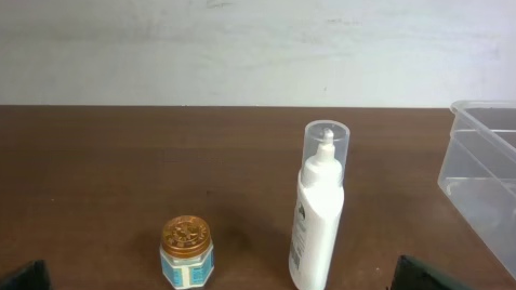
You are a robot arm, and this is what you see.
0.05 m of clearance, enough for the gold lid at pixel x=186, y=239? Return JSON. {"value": true}
